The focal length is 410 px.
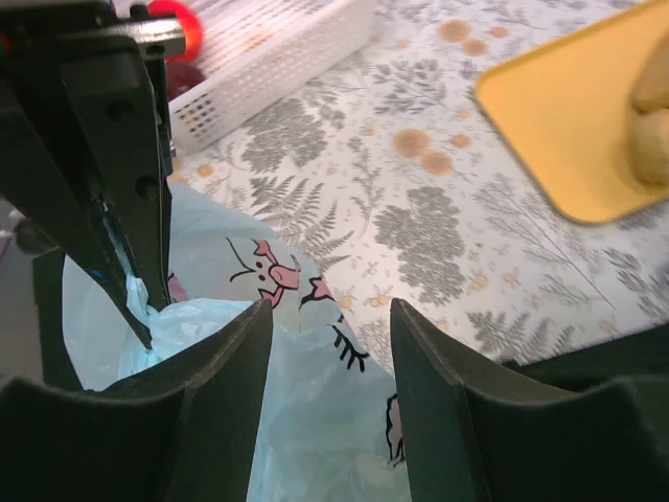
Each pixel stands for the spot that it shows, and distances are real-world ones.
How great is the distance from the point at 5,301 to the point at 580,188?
653 mm

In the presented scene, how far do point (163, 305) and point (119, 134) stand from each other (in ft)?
0.248

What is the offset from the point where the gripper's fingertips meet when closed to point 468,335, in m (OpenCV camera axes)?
(0.123, 0.053, 0.224)

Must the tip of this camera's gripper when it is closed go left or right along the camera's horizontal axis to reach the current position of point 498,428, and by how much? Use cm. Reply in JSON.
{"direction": "right", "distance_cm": 2.2}

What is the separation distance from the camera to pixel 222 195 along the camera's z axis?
1.589 feet

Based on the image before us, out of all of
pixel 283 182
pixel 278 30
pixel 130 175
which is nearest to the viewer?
pixel 130 175

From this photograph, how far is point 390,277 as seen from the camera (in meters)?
0.408

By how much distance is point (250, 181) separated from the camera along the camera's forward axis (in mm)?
485

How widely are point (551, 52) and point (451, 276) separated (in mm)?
303

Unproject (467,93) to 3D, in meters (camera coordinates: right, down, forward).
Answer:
(0.156, -0.190, 0.478)

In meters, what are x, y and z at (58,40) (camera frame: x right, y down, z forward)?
(-0.077, -0.060, 0.113)

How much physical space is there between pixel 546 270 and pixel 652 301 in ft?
0.291

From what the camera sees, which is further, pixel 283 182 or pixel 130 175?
pixel 283 182

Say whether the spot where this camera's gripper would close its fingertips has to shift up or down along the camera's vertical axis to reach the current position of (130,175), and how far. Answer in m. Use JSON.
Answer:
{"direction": "up", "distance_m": 0.046}

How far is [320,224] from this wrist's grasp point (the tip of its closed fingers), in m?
0.301

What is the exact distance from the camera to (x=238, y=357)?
0.098 meters

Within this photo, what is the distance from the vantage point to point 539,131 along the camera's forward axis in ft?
1.433

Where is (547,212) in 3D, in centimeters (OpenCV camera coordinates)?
(21.0, -4.2, 40.4)

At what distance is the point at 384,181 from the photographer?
1.484 ft

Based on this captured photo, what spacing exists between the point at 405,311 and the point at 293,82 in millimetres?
449

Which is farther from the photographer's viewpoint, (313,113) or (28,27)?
(313,113)

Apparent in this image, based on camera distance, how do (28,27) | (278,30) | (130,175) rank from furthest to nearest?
(278,30), (130,175), (28,27)

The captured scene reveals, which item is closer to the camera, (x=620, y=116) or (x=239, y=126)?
(x=620, y=116)

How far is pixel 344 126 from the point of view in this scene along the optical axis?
49.2 centimetres

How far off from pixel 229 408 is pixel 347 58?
0.533 m

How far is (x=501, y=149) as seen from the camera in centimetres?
44.1

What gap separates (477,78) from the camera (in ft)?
1.590
